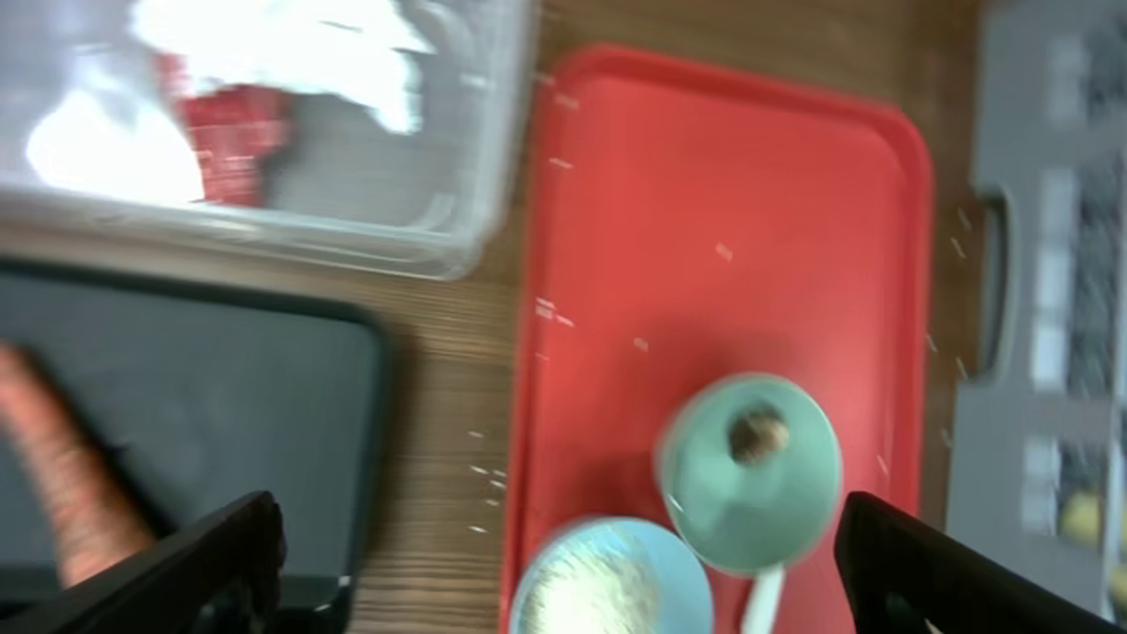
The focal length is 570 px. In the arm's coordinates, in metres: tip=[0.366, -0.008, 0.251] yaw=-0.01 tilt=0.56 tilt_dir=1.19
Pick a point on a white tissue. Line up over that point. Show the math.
White tissue: pixel (307, 46)
Where the gripper would land: (466, 398)
Offset right in the picture ~ -0.092 m
Offset up in the picture ~ 0.191 m
Picture right, in the arm's axes = (cos(yaw), sin(yaw)) = (cos(-0.01), sin(-0.01)) = (1.000, -0.010)
Picture up, in the arm's axes = (-sin(yaw), cos(yaw)) = (0.010, 1.000)
Move = offset right * picture right + offset up * picture up = -0.092 * (1.000, -0.010) + 0.191 * (0.010, 1.000) = (-0.090, 0.192) m
New position = tip + move = (0.366, -0.008) + (-0.090, 0.192) = (0.276, 0.184) m
Length of the move = sqrt((-0.090)**2 + 0.192**2) = 0.212 m
Already lined up (within 0.02 m)? 0.212 >= 0.02, so no
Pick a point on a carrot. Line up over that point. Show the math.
Carrot: pixel (103, 534)
Where the gripper would land: (466, 398)
Offset right in the picture ~ -0.177 m
Offset up in the picture ~ -0.064 m
Picture right, in the arm's axes = (cos(yaw), sin(yaw)) = (cos(-0.01), sin(-0.01)) = (1.000, -0.010)
Picture up, in the arm's axes = (-sin(yaw), cos(yaw)) = (0.010, 1.000)
Move = offset right * picture right + offset up * picture up = -0.177 * (1.000, -0.010) + (-0.064) * (0.010, 1.000) = (-0.178, -0.062) m
New position = tip + move = (0.366, -0.008) + (-0.178, -0.062) = (0.188, -0.070) m
Length of the move = sqrt((-0.178)**2 + (-0.062)**2) = 0.188 m
Already lined up (within 0.02 m)? 0.188 >= 0.02, so no
